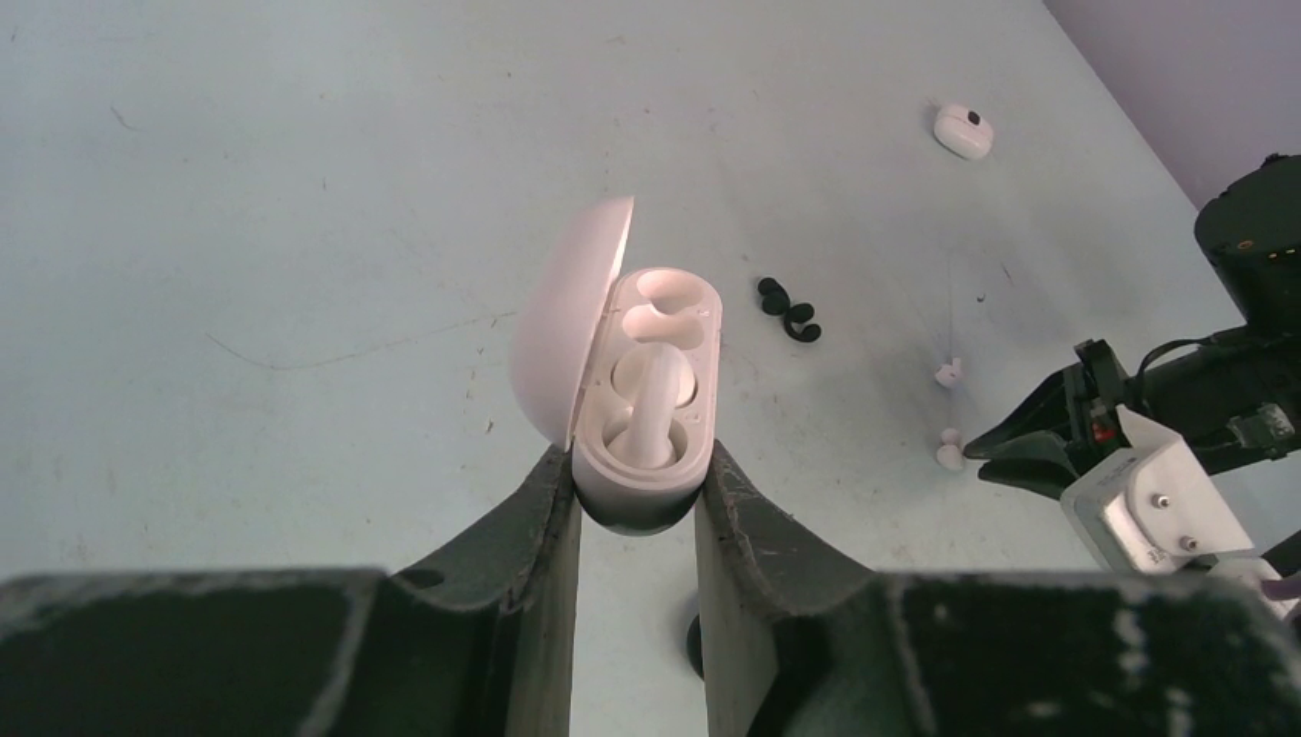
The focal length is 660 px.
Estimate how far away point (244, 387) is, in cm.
32.0
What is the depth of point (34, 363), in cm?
29.6
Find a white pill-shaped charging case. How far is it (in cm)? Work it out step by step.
Position in the image: (615, 338)
Edge pixels: (510, 358), (716, 371)
Apparent span = sqrt((716 - 510)**2 + (371 - 358)**2) = 206 px
True span ~ 3.9 cm
Depth = focal length * true span / apparent span = 660 * 3.9 / 206 = 12.5 cm
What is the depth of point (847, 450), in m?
0.41
